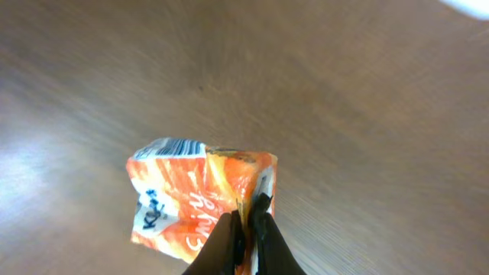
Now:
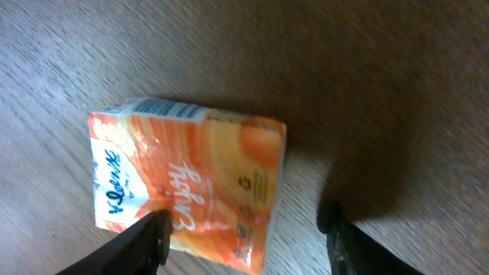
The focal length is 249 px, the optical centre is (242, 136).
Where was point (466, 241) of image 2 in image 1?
[456, 252]
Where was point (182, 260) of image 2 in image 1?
out of view
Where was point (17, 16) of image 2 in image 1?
hidden
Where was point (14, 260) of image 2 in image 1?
out of view
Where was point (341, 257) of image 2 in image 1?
on the gripper
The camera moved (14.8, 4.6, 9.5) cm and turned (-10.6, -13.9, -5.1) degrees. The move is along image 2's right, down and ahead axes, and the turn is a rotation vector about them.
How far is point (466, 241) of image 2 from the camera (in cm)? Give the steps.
Match in image 1: (456, 252)
Lens distortion: small
With the camera's turn undone = (456, 252) rotated by (10.6, 13.9, 5.1) degrees = (550, 248)
Parallax in x = 550 - 466 = 84 px
Pixels from centre = 550 - 242 = 308 px
Depth = (focal length * move right - pixels from centre * move ahead) / parallax = (249 * 14.8 - 308 * 9.5) / 84 = (3685.2 - 2926) / 84 = 759.2 / 84 = 9.0 cm
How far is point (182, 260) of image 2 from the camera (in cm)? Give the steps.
Match in image 1: out of view, so can't triangulate
Depth ~ 12.5 cm
